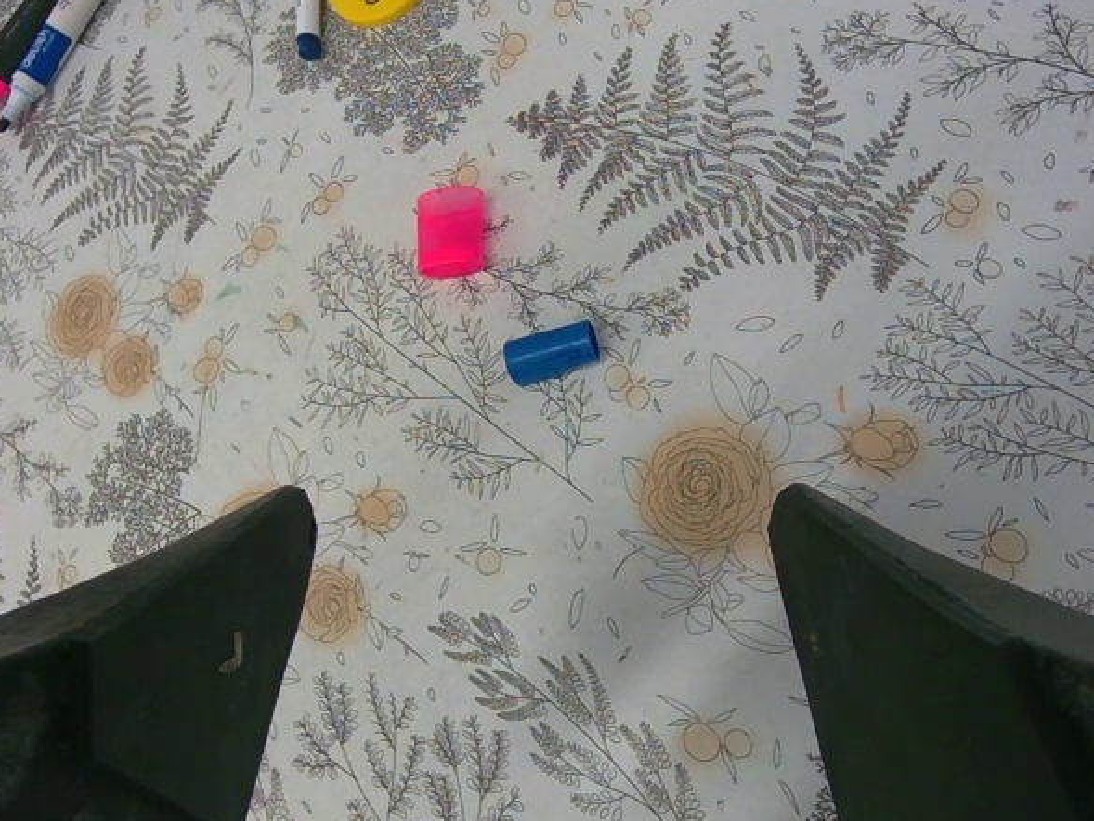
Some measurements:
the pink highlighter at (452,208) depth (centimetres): 30
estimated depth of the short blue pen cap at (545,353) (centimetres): 28
